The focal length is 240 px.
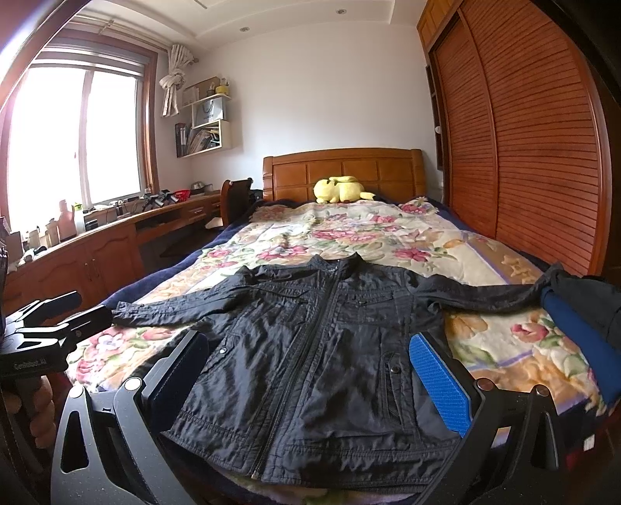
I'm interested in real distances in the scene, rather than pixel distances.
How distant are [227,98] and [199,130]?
41.8 centimetres

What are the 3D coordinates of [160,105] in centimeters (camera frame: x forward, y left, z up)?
(153.3, 137.3, 146.3)

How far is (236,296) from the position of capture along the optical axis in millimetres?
499

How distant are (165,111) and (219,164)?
82.3cm

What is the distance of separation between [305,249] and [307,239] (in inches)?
5.45

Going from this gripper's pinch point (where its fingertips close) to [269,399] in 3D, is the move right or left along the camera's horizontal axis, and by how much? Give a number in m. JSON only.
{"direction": "left", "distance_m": 0.048}

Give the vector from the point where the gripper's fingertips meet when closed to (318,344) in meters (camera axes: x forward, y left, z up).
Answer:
(0.233, -0.015, -0.093)

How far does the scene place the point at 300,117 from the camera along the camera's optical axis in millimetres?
1897

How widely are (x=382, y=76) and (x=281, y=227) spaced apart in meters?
1.758

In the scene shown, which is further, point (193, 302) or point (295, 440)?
point (193, 302)

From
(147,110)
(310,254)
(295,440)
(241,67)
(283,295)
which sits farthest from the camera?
(241,67)

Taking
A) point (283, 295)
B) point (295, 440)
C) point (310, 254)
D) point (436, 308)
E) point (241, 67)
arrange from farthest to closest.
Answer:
1. point (241, 67)
2. point (310, 254)
3. point (283, 295)
4. point (436, 308)
5. point (295, 440)

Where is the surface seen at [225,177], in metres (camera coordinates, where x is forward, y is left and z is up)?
(2.198, 0.840, 0.859)

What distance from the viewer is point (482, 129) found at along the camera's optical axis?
894 millimetres

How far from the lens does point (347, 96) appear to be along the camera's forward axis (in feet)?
5.781

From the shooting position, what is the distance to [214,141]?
1.906 m

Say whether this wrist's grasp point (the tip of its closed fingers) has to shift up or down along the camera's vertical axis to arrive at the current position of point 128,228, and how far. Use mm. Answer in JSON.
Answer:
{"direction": "up", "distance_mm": 234}

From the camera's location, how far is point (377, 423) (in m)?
0.212

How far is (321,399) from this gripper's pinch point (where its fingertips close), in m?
0.176

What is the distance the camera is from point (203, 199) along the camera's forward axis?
1867 mm

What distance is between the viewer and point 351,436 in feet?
0.655

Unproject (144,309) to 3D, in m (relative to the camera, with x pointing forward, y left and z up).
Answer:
(0.469, 0.394, -0.114)

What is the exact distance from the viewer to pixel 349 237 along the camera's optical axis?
1109 millimetres

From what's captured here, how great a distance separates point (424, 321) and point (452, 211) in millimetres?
1369

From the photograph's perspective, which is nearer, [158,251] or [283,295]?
[283,295]

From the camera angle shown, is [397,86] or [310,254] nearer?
[310,254]

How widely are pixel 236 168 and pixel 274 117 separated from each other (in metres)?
0.624
